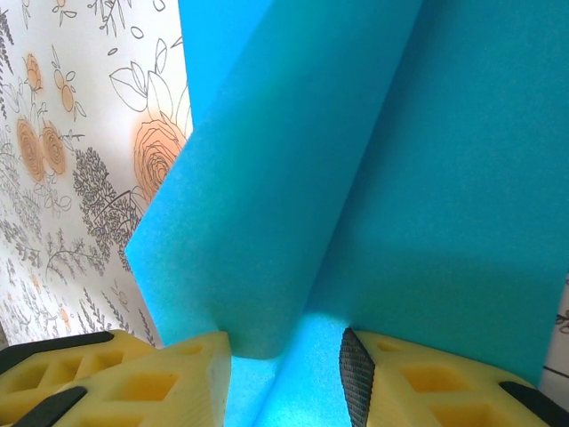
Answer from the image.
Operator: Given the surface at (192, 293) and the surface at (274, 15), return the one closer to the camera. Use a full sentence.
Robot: Of the surface at (192, 293) and the surface at (274, 15), nearest the camera position is the surface at (274, 15).
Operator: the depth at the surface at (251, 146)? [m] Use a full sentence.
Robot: The surface at (251, 146) has a depth from the camera of 0.071 m.
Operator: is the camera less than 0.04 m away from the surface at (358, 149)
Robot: no
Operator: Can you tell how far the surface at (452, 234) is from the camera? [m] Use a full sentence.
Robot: The picture puts the surface at (452, 234) at a depth of 0.069 m.
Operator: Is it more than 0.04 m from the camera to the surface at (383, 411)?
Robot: yes
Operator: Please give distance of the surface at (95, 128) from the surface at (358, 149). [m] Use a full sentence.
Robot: The surface at (95, 128) and the surface at (358, 149) are 0.131 m apart.
